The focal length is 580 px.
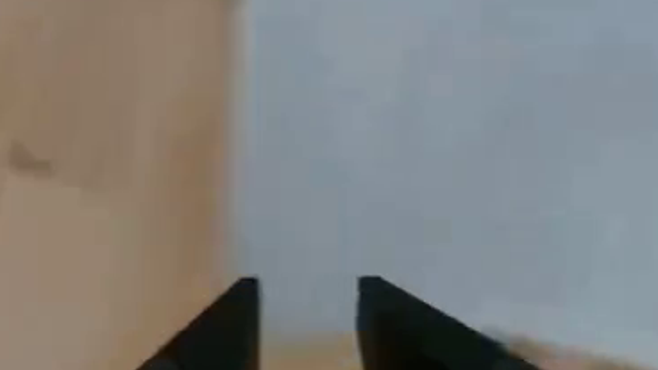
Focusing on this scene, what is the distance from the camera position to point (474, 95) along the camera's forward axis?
21.2 cm

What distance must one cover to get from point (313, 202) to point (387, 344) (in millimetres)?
122

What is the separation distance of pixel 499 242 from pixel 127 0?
0.157 metres

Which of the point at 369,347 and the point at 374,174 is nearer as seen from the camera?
the point at 369,347

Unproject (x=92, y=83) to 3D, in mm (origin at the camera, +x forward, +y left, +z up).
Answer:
(194, 83, 36)

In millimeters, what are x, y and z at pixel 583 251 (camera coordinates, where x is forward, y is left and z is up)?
(222, -92, -24)

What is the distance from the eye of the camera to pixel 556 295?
0.223 m

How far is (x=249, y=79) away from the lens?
0.660ft

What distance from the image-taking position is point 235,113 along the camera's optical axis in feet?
0.662

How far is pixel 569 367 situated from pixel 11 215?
21.3 cm

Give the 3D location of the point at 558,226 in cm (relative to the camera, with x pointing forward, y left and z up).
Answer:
(22.0, -8.2, -1.5)

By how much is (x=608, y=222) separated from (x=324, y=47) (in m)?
0.121

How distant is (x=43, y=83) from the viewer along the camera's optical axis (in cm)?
19.2

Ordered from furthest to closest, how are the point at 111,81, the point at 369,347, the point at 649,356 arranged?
1. the point at 649,356
2. the point at 111,81
3. the point at 369,347

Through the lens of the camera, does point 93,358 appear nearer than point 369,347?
No

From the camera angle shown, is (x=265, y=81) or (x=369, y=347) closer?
(x=369, y=347)

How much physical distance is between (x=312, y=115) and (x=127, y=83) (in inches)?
2.57

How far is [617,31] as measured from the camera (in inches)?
8.51

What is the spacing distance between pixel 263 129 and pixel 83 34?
0.071 m

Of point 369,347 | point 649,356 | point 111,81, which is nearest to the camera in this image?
point 369,347

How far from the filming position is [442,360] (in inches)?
2.82

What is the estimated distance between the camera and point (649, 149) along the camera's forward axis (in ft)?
0.729

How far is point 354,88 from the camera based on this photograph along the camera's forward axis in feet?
0.676
